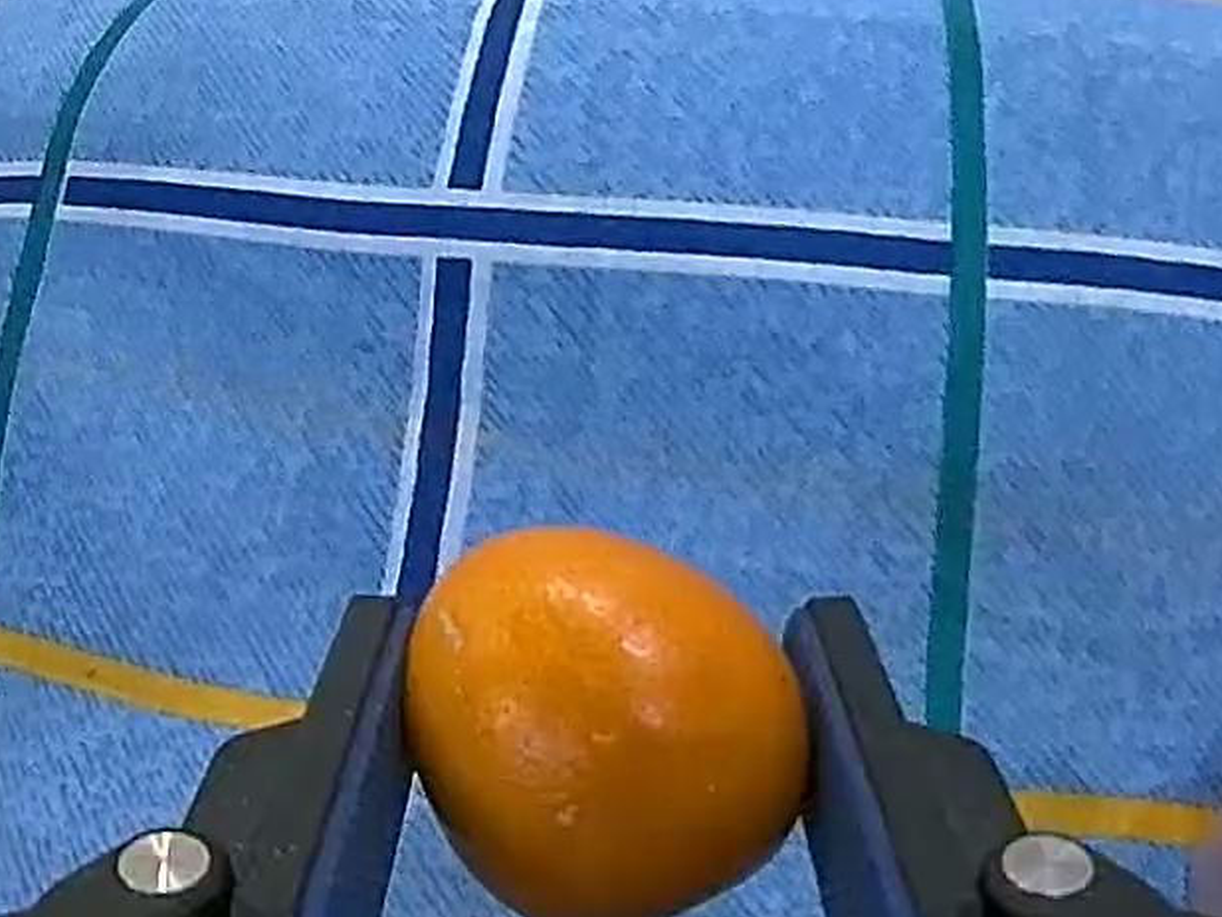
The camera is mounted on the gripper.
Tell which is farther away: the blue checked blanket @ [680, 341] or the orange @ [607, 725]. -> The blue checked blanket.
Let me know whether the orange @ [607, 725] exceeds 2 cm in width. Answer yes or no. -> Yes.
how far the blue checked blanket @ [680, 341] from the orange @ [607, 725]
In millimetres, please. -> 92 mm.
